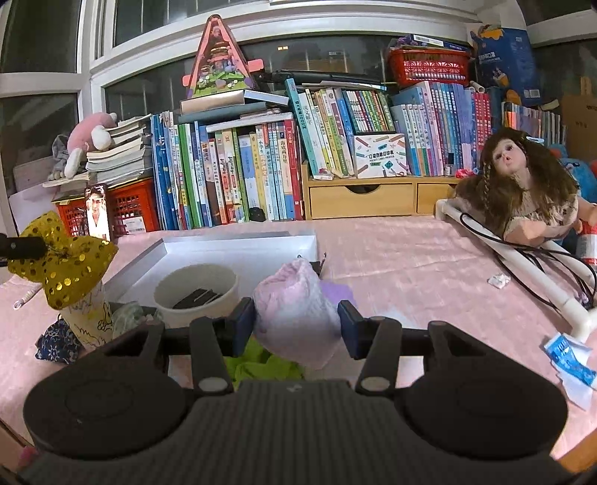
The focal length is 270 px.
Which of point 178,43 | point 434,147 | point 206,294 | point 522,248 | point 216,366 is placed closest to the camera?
point 216,366

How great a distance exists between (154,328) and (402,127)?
63.3cm

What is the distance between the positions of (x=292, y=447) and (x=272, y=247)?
1.436ft

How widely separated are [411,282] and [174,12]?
1.101m

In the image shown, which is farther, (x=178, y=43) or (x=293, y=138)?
(x=178, y=43)

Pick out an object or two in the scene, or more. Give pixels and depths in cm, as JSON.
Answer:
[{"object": "white tray", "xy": [239, 243], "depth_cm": 48.1}, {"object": "pink tablecloth", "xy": [410, 261], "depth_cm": 39.6}, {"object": "paper cup", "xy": [88, 317], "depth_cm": 23.0}]

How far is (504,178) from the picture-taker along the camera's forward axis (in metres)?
0.359

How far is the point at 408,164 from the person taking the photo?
58.5cm

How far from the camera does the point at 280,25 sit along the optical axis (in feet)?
2.032

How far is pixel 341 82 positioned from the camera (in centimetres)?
56.6

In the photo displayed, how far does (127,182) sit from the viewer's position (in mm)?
567

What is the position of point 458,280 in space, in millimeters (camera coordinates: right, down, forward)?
(221, 58, 330)

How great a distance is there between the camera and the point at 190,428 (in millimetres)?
41

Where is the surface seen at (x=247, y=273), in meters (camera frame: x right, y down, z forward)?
(-0.070, 0.053, 0.409)

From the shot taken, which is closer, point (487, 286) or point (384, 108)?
point (487, 286)

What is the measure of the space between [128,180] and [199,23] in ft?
1.671

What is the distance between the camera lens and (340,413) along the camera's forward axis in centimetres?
4.7

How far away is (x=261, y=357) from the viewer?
0.604 ft
